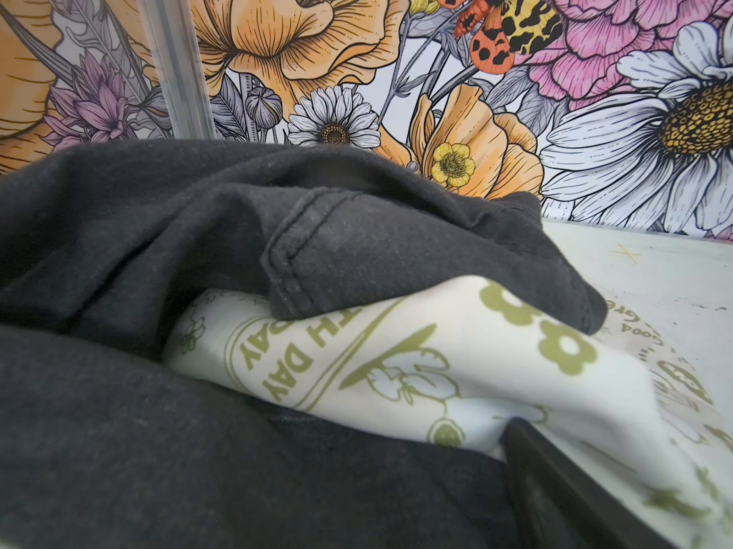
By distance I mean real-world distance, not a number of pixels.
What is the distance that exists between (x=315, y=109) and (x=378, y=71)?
0.304ft

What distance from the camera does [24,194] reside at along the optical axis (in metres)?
0.075

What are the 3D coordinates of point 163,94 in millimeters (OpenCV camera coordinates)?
(-252, -208, 366)

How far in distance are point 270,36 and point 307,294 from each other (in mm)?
392

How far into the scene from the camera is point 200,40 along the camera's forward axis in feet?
1.200

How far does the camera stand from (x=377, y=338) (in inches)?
3.31

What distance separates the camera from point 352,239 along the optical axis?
0.089 metres

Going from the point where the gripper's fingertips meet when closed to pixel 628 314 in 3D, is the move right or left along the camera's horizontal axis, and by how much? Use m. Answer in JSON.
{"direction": "right", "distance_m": 0.217}

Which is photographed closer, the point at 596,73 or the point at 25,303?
the point at 25,303

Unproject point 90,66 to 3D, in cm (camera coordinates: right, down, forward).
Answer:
(-25.8, -18.2, 27.3)

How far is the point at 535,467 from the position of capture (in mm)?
80

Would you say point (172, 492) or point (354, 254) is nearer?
point (172, 492)

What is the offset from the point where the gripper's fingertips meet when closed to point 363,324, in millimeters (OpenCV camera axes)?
(3, -35, -9)

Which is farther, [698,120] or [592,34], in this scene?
[698,120]

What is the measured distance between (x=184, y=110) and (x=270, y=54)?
0.134 meters

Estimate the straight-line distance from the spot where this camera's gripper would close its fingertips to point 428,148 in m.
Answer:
0.394

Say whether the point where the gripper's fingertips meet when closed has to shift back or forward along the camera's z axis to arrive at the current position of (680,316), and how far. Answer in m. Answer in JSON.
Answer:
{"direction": "forward", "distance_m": 0.211}

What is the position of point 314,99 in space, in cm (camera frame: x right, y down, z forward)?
(-6.9, -21.5, 39.6)

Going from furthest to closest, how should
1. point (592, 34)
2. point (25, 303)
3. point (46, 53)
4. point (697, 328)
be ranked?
point (592, 34), point (697, 328), point (46, 53), point (25, 303)

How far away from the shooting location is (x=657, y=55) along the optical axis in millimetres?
333

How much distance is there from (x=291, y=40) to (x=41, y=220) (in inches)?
14.69

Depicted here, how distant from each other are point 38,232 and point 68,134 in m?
0.277

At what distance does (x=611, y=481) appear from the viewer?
0.258 feet

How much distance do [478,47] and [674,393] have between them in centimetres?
34.6

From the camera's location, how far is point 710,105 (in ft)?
1.168

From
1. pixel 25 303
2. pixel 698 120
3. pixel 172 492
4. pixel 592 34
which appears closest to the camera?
pixel 172 492

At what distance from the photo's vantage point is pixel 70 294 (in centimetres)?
8.4
